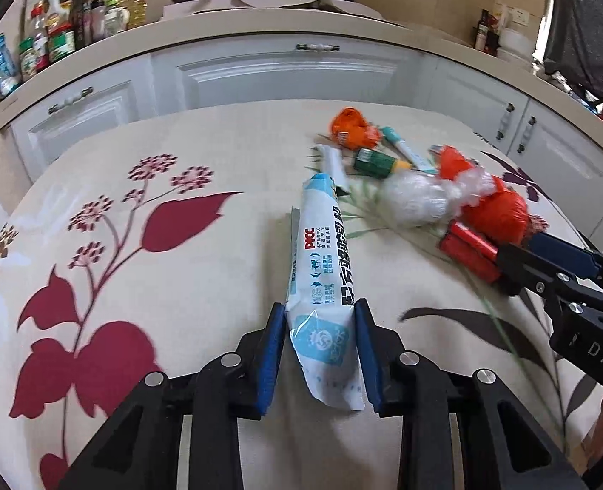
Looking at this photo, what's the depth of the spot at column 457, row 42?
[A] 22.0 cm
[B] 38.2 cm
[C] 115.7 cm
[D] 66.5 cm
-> [D] 66.5 cm
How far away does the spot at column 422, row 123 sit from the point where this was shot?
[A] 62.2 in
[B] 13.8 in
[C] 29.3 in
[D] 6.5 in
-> [B] 13.8 in
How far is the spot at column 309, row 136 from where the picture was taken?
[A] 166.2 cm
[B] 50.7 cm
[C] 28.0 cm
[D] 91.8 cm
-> [C] 28.0 cm
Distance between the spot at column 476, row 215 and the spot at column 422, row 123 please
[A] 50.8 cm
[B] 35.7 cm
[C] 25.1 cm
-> [C] 25.1 cm
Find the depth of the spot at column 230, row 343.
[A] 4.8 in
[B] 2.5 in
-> [A] 4.8 in
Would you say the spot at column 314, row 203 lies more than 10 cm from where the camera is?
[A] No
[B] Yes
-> [B] Yes
